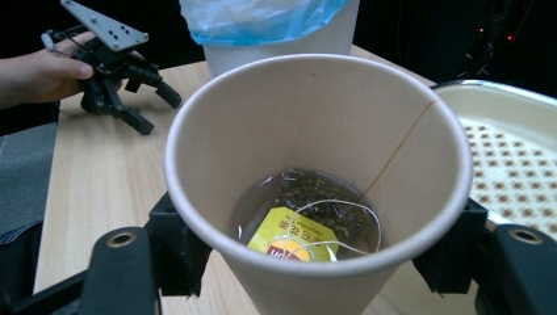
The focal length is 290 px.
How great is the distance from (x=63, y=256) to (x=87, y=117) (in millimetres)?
254

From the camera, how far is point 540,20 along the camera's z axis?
1572 mm

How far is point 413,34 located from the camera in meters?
1.498

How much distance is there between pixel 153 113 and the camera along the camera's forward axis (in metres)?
0.439

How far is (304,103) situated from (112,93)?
1.151 ft

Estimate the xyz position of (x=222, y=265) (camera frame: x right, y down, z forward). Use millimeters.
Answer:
(-48, 94, 245)

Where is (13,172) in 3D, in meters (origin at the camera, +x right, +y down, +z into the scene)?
(-1.201, 0.070, 1.290)

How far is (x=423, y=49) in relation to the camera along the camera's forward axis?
151.5 cm

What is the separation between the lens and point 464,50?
4.675 feet

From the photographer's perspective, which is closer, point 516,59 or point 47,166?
point 47,166

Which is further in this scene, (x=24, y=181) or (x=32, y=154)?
(x=32, y=154)

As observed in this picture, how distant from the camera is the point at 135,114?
376 millimetres

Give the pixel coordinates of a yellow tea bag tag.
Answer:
(289, 236)

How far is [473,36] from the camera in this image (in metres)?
1.430

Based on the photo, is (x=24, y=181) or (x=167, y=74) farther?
(x=24, y=181)

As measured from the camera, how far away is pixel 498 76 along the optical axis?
180.4 cm

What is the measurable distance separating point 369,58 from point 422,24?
3.674 feet

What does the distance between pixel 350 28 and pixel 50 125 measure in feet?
5.934
